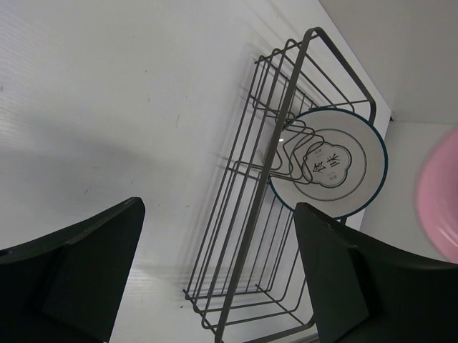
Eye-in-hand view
end effector lateral offset to the dish rack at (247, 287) - right: 3.8cm
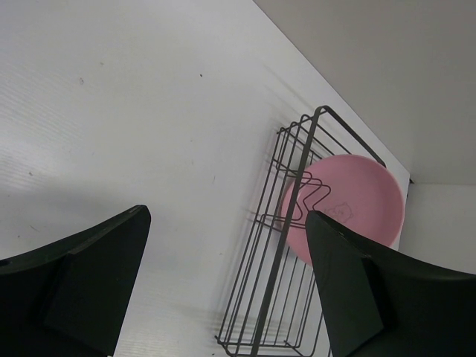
end effector lateral offset to the pink plate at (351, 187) - right: 19.3cm
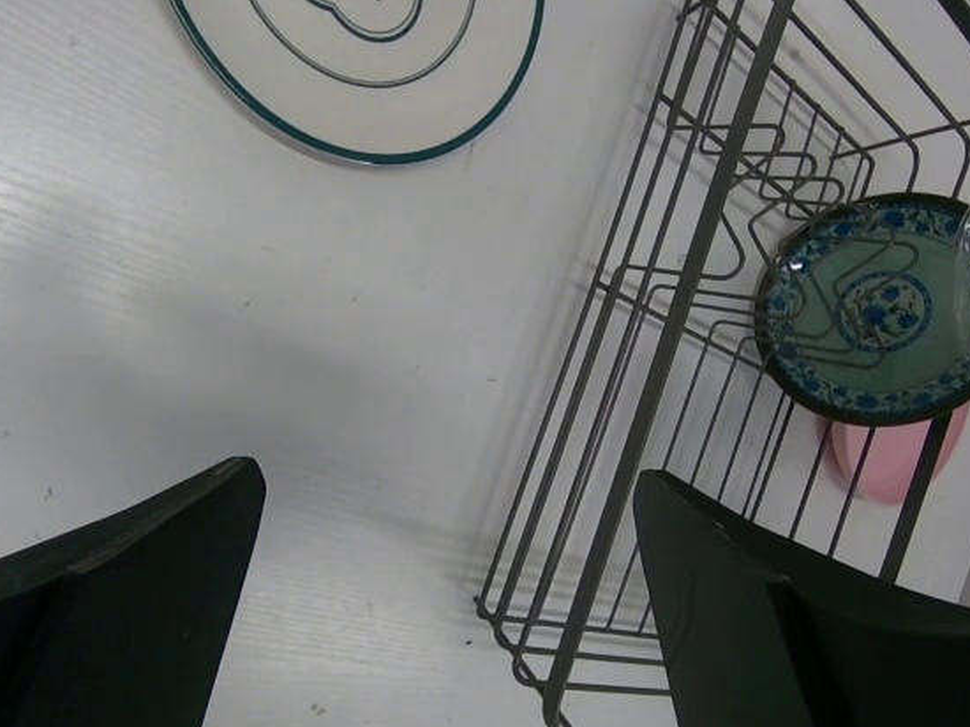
end effector lateral offset to the dish rack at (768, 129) - right: 19.8cm
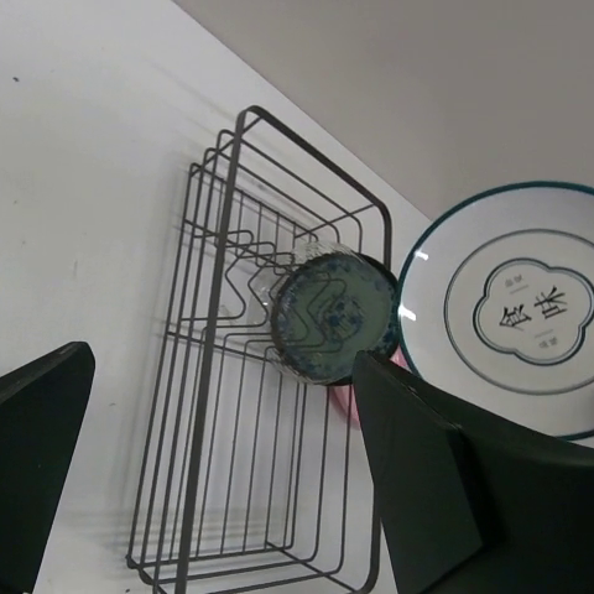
end effector lateral offset to the dish rack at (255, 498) - right: 2.1cm
